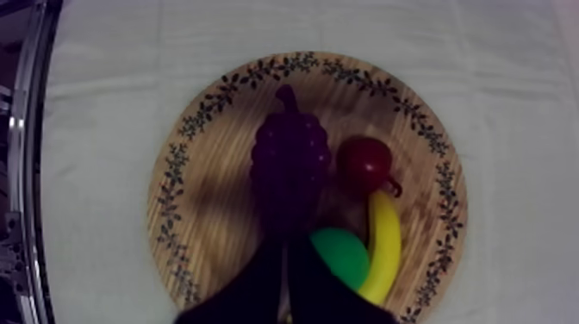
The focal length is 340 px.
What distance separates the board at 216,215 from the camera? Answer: 29.2 centimetres.
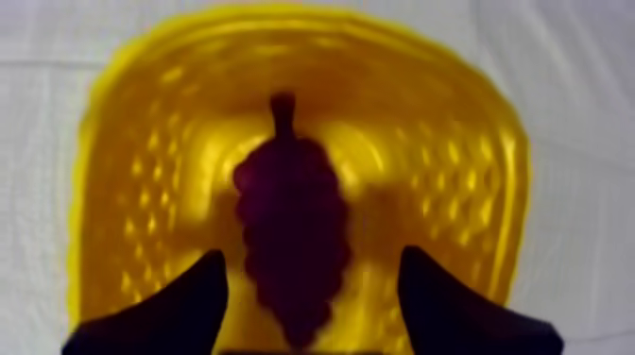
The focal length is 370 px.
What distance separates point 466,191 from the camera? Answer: 18.7 centimetres.
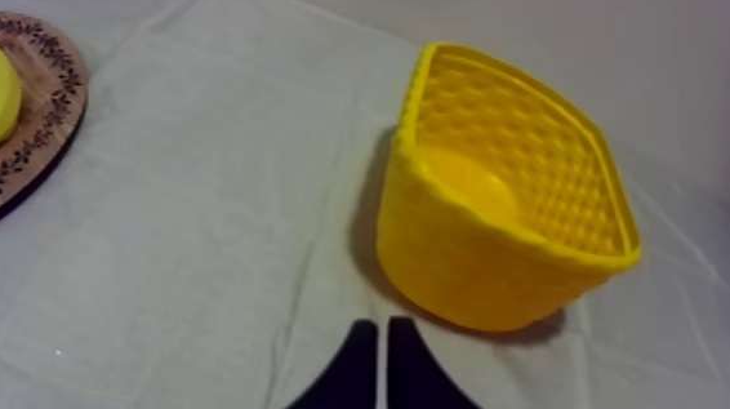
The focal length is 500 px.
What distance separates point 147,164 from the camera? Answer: 33.9 centimetres.
